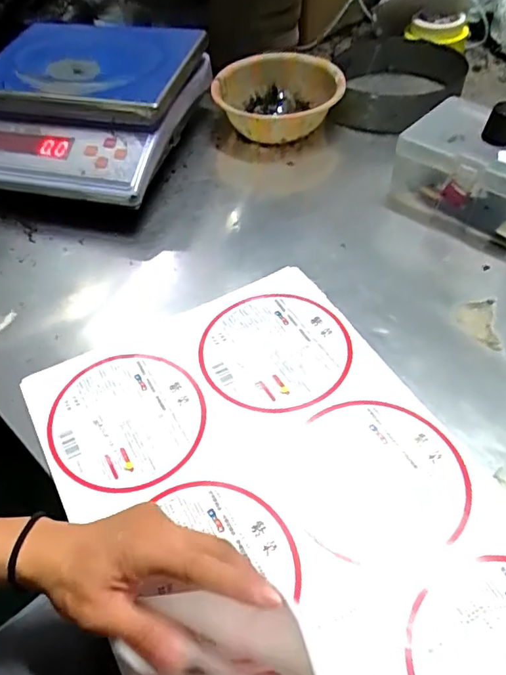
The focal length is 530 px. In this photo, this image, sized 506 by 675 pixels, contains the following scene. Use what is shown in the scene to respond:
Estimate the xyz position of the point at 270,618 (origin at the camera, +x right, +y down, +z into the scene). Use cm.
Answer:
(1.1, 16.8, 30.1)

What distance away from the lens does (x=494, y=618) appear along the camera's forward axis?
36.6cm

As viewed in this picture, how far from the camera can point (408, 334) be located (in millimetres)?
551

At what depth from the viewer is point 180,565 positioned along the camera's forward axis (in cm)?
29.3

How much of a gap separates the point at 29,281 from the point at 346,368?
1.279 ft

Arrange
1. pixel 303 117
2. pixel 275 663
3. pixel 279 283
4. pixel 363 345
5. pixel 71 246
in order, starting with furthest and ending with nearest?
pixel 303 117 → pixel 71 246 → pixel 279 283 → pixel 363 345 → pixel 275 663

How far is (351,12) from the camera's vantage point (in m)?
0.979

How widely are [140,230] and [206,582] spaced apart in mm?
488

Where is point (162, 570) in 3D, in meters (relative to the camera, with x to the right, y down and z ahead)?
(-0.054, 0.139, 0.298)

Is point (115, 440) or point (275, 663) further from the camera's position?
point (115, 440)

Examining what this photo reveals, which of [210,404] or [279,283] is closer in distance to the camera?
[210,404]

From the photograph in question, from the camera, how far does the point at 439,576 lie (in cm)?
38.7

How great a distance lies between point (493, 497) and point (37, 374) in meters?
0.430

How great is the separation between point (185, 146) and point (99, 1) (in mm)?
678

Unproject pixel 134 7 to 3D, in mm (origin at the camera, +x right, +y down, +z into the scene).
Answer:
(-217, -590, 1001)

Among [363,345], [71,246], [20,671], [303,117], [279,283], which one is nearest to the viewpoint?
[20,671]

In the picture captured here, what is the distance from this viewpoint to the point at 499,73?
0.889m

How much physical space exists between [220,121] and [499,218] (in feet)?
1.371

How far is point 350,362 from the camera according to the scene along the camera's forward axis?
51.4 centimetres

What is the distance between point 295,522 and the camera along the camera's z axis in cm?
41.3

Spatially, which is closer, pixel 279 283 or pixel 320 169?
pixel 279 283

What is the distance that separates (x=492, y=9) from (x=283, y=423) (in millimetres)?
851

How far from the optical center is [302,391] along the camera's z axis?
494mm
